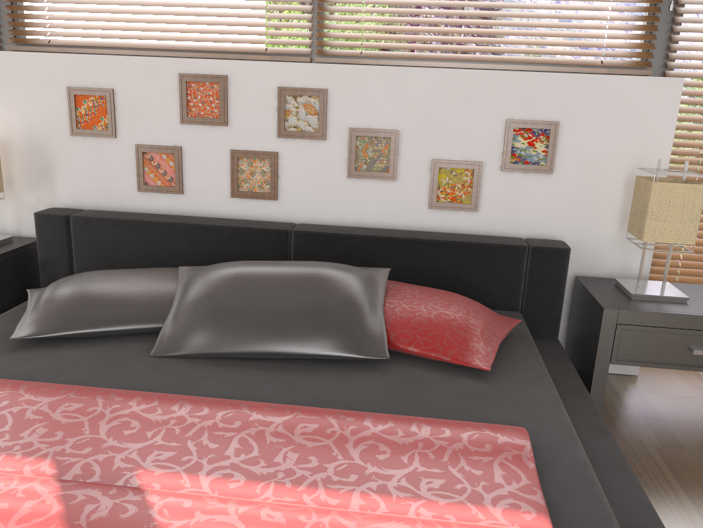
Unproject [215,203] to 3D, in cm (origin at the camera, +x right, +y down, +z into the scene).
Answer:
(-58, -26, 259)

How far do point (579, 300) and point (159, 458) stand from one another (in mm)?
1716

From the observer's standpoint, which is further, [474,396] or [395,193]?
[395,193]

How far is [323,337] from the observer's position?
70.9 inches

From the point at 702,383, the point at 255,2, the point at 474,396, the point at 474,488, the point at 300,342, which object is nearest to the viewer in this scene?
the point at 474,488

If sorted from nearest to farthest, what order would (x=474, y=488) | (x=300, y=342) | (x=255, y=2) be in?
(x=474, y=488) < (x=300, y=342) < (x=255, y=2)

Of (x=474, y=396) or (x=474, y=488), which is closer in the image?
(x=474, y=488)

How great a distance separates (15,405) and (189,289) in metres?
0.63

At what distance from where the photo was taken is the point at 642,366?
211cm

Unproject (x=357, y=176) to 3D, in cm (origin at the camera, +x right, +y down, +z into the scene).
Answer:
(2, -36, 249)

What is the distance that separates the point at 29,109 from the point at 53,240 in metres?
0.57

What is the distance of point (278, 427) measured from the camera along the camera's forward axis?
1387mm

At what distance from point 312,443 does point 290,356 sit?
48 cm

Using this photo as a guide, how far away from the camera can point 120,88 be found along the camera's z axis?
8.24 feet

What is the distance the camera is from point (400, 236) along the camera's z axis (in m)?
2.36

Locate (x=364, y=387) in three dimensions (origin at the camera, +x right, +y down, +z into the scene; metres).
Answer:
(0.04, 0.34, 1.68)

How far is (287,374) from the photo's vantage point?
68.5 inches

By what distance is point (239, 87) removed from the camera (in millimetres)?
2456

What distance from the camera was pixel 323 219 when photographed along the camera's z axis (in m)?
2.56

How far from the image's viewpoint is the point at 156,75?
8.14 ft

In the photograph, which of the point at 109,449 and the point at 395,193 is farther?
the point at 395,193

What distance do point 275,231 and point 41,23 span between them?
4.95 feet

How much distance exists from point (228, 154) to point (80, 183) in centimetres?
68
